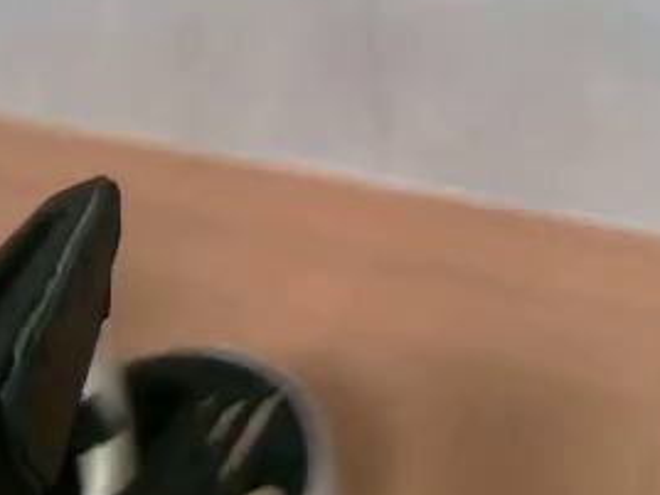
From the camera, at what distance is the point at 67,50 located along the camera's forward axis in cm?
96.7

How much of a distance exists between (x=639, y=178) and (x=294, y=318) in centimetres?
34.1

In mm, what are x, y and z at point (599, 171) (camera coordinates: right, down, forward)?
(249, -71, 732)

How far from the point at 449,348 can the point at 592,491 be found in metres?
0.174

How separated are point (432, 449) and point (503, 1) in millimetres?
377

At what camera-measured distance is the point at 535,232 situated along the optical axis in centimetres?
76.4

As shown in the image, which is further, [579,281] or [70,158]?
[70,158]

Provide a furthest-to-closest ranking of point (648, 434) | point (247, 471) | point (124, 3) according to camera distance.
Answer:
point (124, 3) → point (648, 434) → point (247, 471)

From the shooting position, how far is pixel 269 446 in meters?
0.385

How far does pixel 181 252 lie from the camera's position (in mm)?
847

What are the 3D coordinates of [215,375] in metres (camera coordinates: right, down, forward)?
(-0.058, 0.065, 0.420)

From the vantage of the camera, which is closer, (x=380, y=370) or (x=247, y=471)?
(x=247, y=471)

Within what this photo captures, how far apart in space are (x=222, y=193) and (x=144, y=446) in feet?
1.704

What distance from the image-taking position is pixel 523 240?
2.504 ft

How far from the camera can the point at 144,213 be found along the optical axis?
2.868ft

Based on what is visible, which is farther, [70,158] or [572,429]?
[70,158]

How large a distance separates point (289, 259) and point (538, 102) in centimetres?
28.6

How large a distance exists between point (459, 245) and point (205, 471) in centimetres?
45.0

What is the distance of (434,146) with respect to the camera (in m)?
0.805

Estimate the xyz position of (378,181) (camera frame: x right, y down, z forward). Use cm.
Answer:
(5.2, -7.2, 86.2)

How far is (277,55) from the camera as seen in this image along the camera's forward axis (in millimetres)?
826

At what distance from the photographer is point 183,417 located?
40.4 centimetres

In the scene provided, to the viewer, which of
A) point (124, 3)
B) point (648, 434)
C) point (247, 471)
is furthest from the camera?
point (124, 3)
